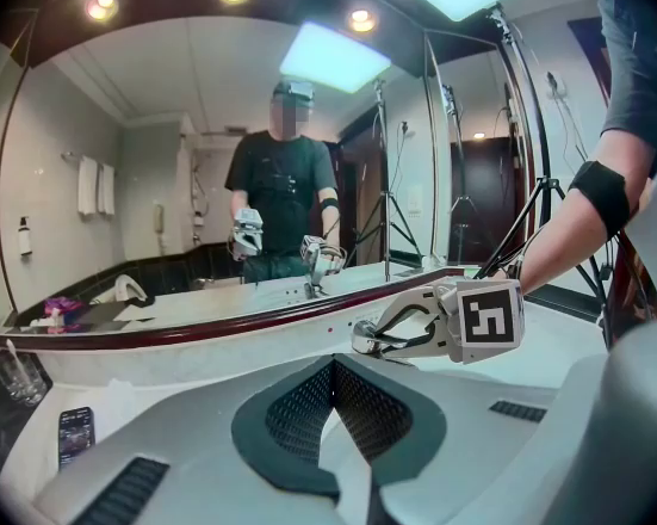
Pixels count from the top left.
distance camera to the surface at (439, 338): 0.20 m
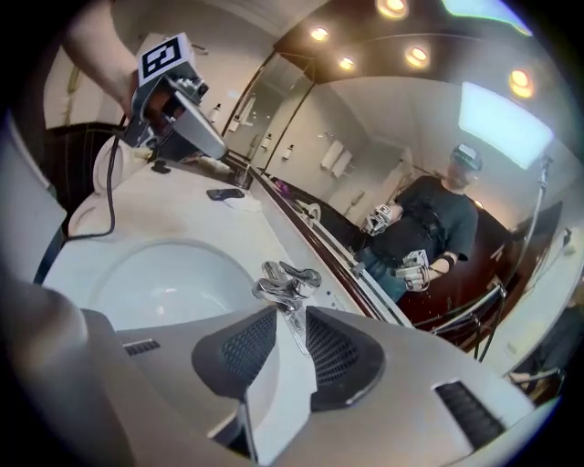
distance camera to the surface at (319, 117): 1.21 m
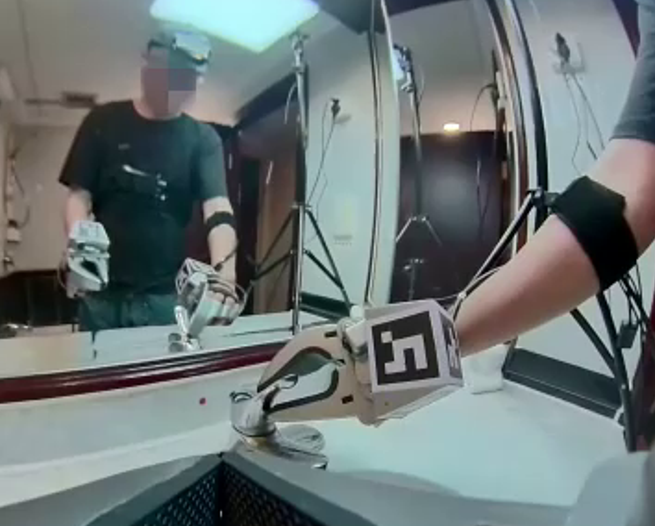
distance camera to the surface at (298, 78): 0.85 m
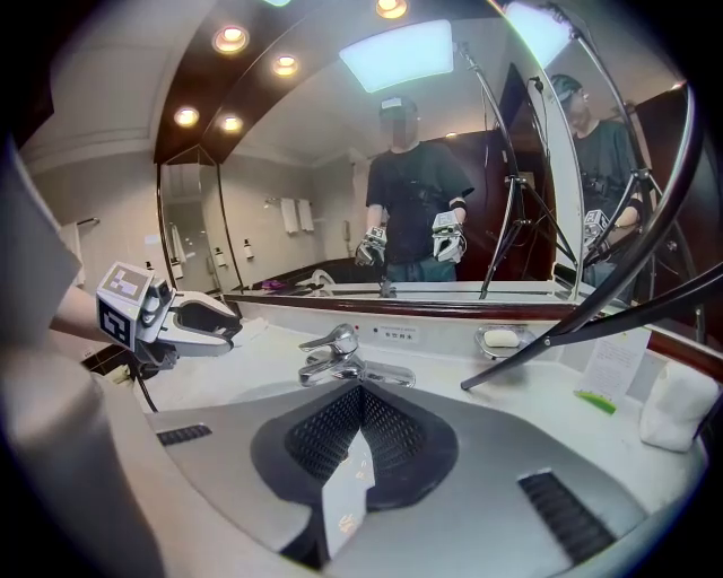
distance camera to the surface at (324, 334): 0.50 m
